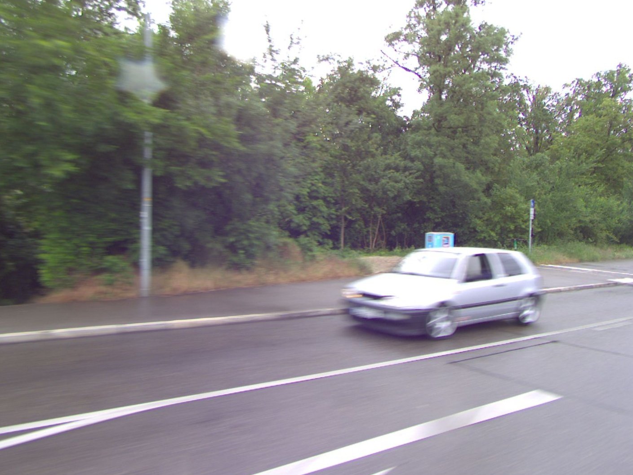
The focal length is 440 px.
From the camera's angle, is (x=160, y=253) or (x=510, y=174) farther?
(x=510, y=174)

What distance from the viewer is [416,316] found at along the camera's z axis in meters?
7.33

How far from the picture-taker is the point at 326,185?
75.6 ft

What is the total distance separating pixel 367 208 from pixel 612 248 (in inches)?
750

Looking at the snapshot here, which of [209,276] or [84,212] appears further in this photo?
[209,276]

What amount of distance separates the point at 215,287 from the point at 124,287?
215 centimetres

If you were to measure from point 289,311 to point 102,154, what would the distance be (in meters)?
5.07

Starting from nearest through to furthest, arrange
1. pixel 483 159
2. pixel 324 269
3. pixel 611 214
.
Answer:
pixel 324 269
pixel 483 159
pixel 611 214

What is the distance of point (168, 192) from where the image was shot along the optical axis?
35.4 ft

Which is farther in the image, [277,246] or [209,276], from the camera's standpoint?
[277,246]

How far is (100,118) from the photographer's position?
7735 millimetres

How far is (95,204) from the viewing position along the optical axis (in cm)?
933

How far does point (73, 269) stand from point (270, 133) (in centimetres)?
572

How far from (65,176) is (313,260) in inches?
284

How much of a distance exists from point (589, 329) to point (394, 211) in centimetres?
2017

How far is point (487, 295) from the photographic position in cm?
776

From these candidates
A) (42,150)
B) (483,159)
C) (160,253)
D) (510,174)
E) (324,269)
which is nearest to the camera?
(42,150)

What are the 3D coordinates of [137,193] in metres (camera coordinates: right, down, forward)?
(-4.25, -1.00, 10.17)

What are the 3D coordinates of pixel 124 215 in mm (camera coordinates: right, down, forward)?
(-4450, -490, 9869)

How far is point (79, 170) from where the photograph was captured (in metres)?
9.19

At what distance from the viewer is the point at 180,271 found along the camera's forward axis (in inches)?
422

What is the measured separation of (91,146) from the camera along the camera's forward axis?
8.18 metres

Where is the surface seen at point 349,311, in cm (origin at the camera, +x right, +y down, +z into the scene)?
(58, 126, 796)
